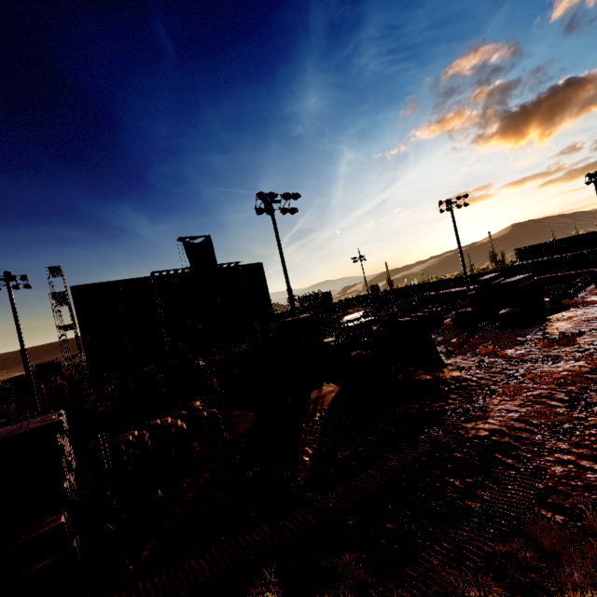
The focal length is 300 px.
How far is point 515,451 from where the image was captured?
7.74m

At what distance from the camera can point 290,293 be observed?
1756cm

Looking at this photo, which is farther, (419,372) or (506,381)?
(419,372)

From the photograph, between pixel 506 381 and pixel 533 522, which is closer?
pixel 533 522

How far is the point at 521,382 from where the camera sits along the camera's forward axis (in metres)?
11.6

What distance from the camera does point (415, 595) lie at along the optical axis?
481cm

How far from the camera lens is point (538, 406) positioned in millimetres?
9570

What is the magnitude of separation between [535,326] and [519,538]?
1803cm

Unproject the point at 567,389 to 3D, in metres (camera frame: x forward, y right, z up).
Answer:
(10.23, 9.22, -3.12)

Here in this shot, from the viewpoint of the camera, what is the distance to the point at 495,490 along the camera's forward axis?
6.62 meters

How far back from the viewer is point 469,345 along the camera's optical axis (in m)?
18.1

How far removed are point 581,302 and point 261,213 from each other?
24.2 metres

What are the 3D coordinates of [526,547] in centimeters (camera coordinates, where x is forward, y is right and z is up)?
(522, 399, -435)

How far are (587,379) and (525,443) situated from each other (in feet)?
16.8

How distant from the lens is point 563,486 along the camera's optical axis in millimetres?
6316

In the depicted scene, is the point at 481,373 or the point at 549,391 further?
the point at 481,373

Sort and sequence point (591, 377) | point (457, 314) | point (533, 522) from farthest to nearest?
point (457, 314), point (591, 377), point (533, 522)

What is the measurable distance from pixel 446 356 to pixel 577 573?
44.2 feet

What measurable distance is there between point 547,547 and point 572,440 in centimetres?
387

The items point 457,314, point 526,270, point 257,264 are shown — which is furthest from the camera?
point 526,270

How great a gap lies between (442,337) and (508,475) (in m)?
15.1

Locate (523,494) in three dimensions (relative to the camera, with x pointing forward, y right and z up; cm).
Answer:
(632, 477, -416)

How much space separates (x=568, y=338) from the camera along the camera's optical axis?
48.8 ft
